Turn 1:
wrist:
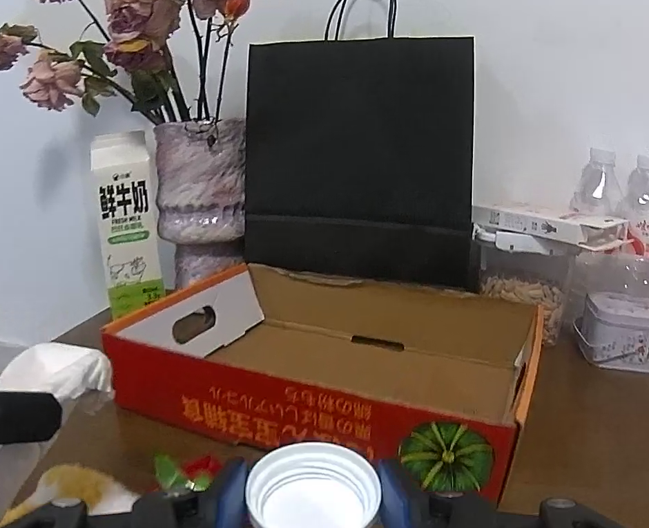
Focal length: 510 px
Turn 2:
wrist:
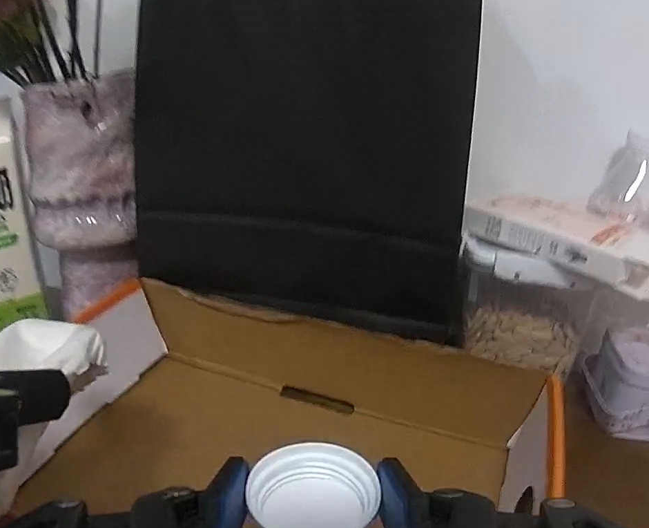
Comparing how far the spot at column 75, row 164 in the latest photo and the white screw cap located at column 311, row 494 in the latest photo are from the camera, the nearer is the white screw cap located at column 311, row 494 in the latest photo.
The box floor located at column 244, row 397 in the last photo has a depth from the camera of 0.381 m.
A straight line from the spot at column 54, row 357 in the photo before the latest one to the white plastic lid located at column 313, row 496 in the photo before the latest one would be 0.139 m long.
